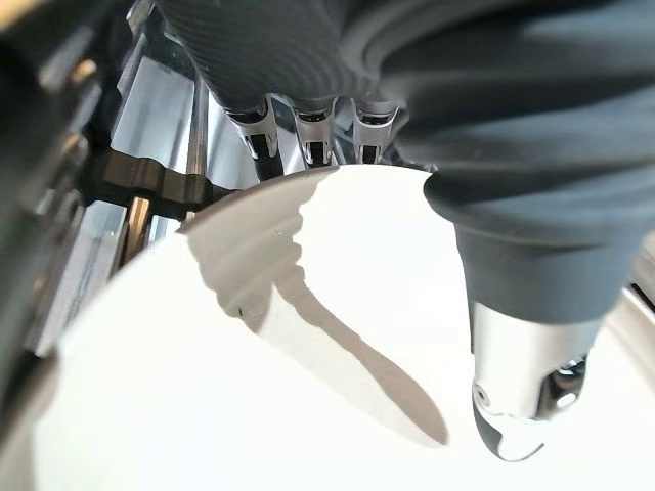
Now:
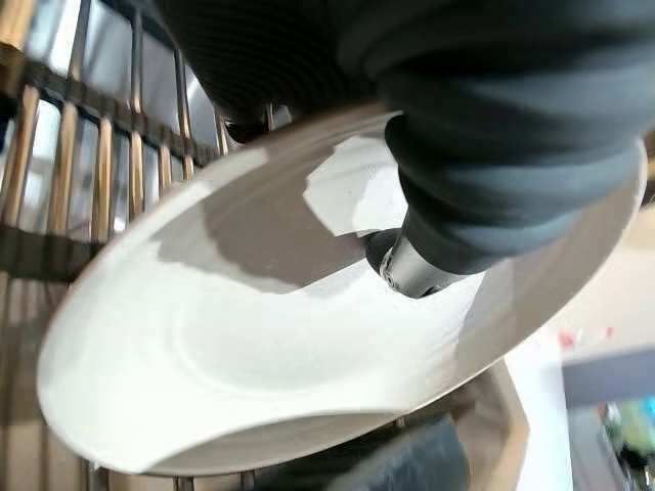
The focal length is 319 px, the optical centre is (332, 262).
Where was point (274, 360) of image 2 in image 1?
out of view
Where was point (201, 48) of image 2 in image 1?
on the gripper
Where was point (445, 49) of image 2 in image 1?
on the gripper
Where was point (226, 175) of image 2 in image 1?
moved
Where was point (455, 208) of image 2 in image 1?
on the gripper
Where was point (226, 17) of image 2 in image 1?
on the gripper
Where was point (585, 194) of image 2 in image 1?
moved
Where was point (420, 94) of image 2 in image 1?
on the gripper
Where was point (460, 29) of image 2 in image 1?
on the gripper
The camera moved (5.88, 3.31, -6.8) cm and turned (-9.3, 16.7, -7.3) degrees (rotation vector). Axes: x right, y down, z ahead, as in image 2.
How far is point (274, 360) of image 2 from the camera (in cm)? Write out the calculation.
Same point in image 1: out of view, so can't triangulate
Depth by eye ~ 17.0 cm
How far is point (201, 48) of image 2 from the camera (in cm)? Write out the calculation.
Same point in image 1: it moves with the camera, so can't triangulate
Depth by eye ~ 6.8 cm
